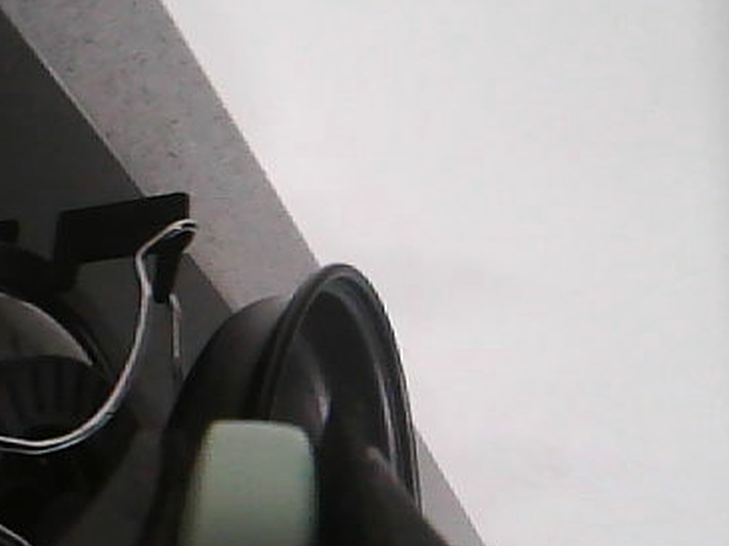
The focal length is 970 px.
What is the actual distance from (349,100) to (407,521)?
40.9 cm

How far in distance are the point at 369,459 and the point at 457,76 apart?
37.8 cm

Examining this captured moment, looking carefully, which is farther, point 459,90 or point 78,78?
point 459,90

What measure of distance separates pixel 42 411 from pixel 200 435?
0.376 feet

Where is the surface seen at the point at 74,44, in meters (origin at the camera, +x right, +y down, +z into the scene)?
(-0.112, -0.089, 0.372)

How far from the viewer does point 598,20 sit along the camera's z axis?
0.438 m

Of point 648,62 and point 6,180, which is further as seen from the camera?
point 648,62

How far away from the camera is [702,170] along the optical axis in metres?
0.506

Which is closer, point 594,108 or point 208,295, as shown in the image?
point 208,295

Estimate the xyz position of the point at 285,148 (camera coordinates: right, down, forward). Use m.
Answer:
(-0.042, -0.067, 0.525)

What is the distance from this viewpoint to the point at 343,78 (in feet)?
1.582

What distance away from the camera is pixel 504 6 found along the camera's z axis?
1.432 feet

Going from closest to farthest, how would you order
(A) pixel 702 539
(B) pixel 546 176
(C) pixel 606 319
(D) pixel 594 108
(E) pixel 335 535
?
(E) pixel 335 535 < (D) pixel 594 108 < (B) pixel 546 176 < (C) pixel 606 319 < (A) pixel 702 539

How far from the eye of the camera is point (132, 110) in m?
0.408

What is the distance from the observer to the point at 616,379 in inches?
26.78

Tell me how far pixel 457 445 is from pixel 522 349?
162 mm

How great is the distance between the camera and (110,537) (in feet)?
0.298

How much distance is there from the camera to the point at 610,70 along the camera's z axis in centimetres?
45.9

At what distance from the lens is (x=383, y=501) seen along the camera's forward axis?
0.340 ft

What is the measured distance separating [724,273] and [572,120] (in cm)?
15.0

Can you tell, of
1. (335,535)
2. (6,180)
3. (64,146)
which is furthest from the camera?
(64,146)

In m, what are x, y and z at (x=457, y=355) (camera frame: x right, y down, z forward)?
(0.063, 0.057, 0.679)

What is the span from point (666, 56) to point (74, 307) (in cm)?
28.4
